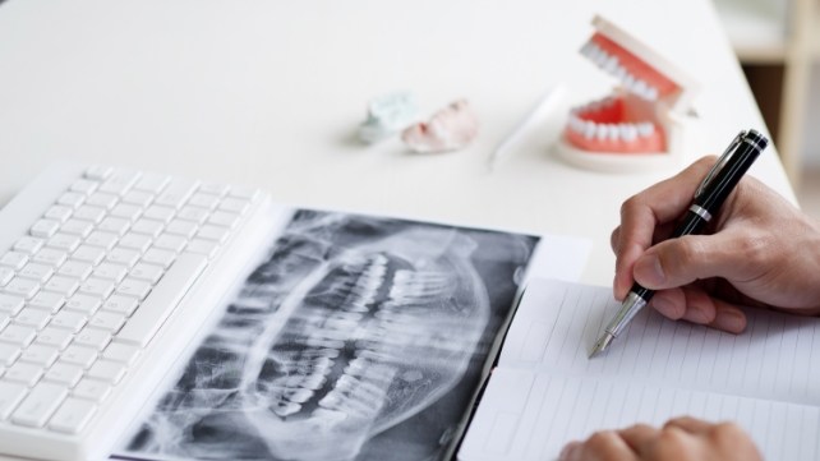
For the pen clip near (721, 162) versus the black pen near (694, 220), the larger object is the black pen.
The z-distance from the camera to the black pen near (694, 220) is 37 in.
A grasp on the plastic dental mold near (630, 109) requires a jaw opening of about 3 in.
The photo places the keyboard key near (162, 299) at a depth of 37 in.
